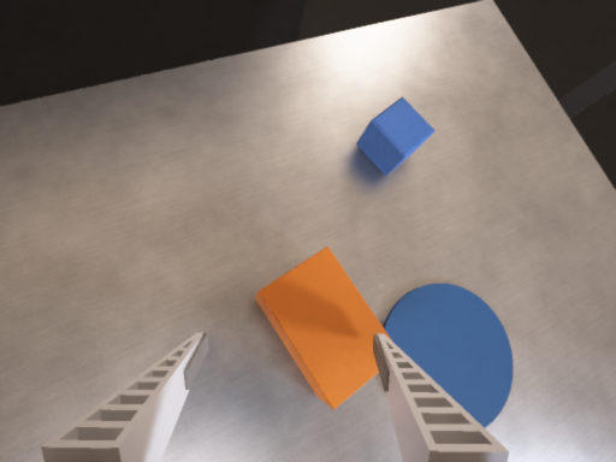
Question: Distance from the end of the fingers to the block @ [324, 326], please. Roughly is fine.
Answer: 2 cm.

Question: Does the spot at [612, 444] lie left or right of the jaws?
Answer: Easy: right.

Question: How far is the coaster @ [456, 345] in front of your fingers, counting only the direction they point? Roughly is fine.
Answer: The coaster @ [456, 345]: 4 cm.

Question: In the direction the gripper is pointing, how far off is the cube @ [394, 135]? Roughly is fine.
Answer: Looks like 8 cm.

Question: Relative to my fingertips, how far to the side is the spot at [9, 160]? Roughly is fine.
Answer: My estimate is 16 cm to the left.

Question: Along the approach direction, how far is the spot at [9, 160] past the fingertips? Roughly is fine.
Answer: Approximately 5 cm.

